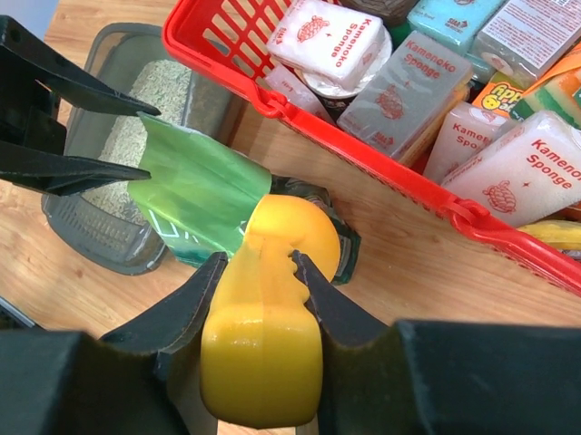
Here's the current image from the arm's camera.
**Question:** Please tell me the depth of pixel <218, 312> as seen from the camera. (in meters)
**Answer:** 0.084

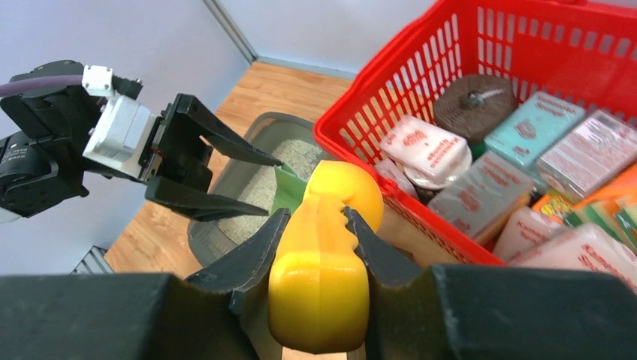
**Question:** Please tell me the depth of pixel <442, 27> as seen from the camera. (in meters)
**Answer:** 0.461

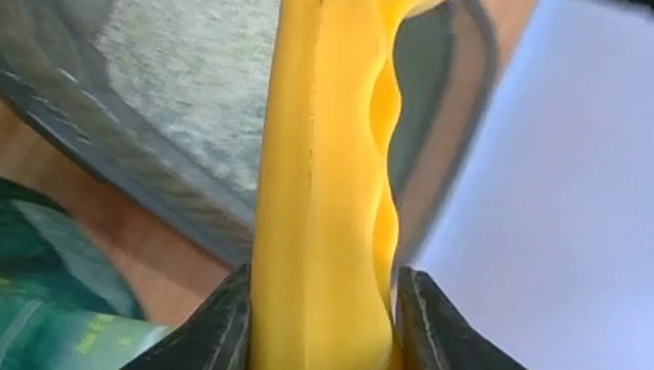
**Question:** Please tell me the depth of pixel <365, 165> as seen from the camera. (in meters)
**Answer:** 0.126

